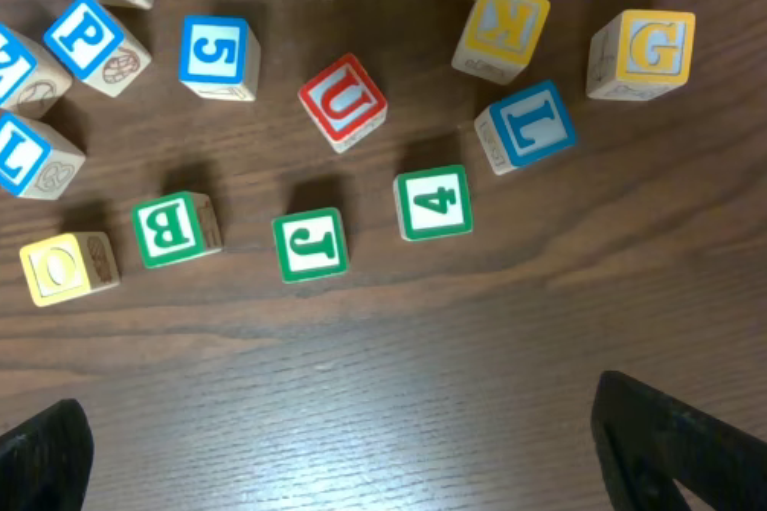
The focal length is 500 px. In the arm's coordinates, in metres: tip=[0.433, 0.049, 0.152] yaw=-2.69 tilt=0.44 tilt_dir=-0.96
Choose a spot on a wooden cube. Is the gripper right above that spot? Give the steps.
Wooden cube: pixel (508, 16)
Where the gripper would land: (351, 322)
Error right in the picture ≈ 0.069 m
Error up in the picture ≈ 0.138 m
Picture right, in the arm's axes = (cos(yaw), sin(yaw)) = (cos(-2.69), sin(-2.69)) = (-0.900, -0.436)
Picture up, in the arm's axes = (-sin(yaw), cos(yaw)) = (0.436, -0.900)
Move = error right * picture right + error up * picture up = 0.069 * (-0.900, -0.436) + 0.138 * (0.436, -0.900) = (-0.002, -0.154) m
Goal = tip + move = (0.433, 0.049) + (-0.002, -0.154) = (0.431, -0.105) m
Distance to move = sqrt((-0.002)^2 + (-0.154)^2) = 0.154 m
Lined up (within 0.02 m)? 0.154 >= 0.02, so no
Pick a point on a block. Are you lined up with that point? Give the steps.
Block: pixel (641, 54)
Where the gripper would land: (351, 322)
Error right in the picture ≈ 0.125 m
Error up in the picture ≈ 0.120 m
Picture right, in the arm's axes = (cos(yaw), sin(yaw)) = (cos(-2.69), sin(-2.69)) = (-0.900, -0.436)
Picture up, in the arm's axes = (-sin(yaw), cos(yaw)) = (0.436, -0.900)
Move = error right * picture right + error up * picture up = 0.125 * (-0.900, -0.436) + 0.120 * (0.436, -0.900) = (-0.060, -0.163) m
Goal = tip + move = (0.433, 0.049) + (-0.060, -0.163) = (0.373, -0.114) m
Distance to move = sqrt((-0.060)^2 + (-0.163)^2) = 0.174 m
Lined up (within 0.02 m)? 0.174 >= 0.02, so no
